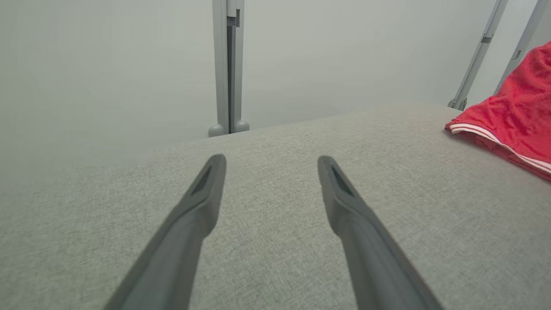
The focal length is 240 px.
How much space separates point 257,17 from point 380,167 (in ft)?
1.439

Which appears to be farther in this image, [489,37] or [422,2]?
[489,37]

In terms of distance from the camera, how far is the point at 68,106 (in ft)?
1.448

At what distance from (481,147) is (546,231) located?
0.511ft

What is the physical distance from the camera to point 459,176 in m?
0.252

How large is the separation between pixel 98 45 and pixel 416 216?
1.787 feet

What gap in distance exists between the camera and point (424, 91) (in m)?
0.954

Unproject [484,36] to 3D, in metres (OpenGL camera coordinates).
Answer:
(0.886, 0.504, -0.963)

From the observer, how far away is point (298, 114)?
0.713 metres

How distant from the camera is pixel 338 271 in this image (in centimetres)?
15.3

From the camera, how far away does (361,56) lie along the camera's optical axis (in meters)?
0.712

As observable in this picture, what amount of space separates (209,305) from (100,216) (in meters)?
0.116

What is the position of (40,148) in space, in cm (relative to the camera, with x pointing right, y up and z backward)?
(-45.2, 1.3, -45.0)

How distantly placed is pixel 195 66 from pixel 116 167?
0.334 metres

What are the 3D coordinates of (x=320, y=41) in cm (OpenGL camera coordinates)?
(11.8, 29.9, -62.2)

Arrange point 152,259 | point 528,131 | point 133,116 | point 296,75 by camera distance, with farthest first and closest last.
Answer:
point 296,75 > point 133,116 > point 528,131 > point 152,259

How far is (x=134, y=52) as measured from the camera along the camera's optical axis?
0.450m

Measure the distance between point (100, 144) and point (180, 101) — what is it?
0.184 metres

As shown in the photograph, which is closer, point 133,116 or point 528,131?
point 528,131

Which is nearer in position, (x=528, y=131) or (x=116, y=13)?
(x=528, y=131)

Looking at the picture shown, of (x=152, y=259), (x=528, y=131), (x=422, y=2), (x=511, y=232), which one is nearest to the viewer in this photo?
(x=152, y=259)

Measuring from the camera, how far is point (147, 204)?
0.197 metres

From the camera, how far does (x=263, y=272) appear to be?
15.0 cm
